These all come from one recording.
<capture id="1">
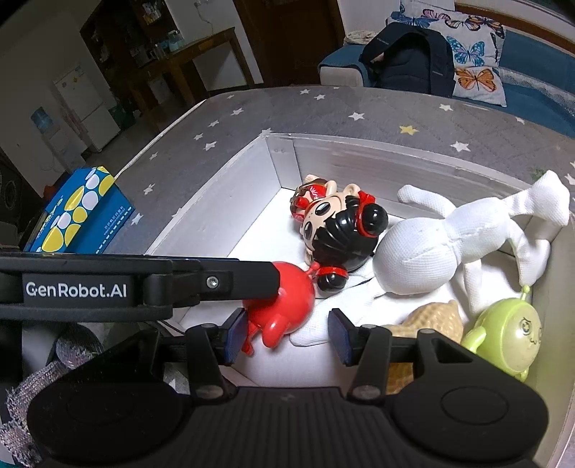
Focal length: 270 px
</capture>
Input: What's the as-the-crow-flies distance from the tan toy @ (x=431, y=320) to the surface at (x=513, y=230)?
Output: about 88mm
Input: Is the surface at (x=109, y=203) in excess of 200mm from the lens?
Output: yes
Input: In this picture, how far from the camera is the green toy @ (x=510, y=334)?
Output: about 101mm
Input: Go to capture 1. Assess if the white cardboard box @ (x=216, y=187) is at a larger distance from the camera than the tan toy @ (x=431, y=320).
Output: yes
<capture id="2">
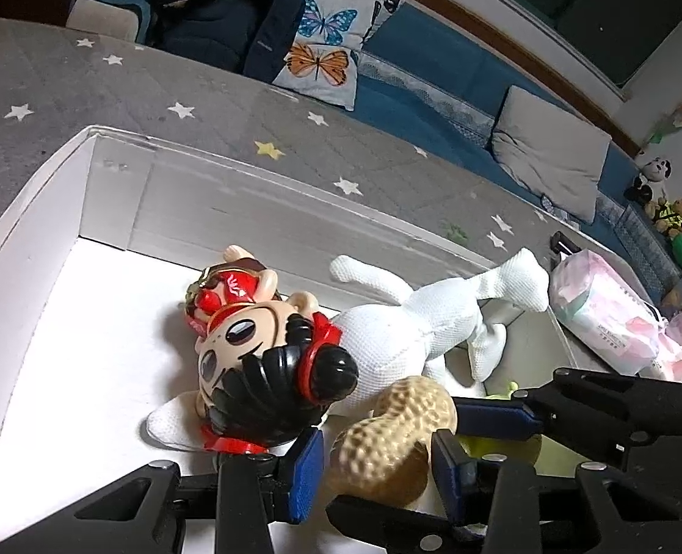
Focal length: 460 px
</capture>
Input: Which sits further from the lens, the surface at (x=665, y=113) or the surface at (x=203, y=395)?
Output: the surface at (x=665, y=113)
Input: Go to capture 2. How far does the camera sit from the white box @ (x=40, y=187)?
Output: about 141mm
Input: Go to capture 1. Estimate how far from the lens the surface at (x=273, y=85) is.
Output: about 2057mm
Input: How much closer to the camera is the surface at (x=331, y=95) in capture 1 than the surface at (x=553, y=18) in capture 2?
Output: 1748mm
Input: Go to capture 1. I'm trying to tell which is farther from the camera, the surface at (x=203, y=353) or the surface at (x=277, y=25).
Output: the surface at (x=277, y=25)
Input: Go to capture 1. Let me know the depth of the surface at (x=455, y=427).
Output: about 37mm
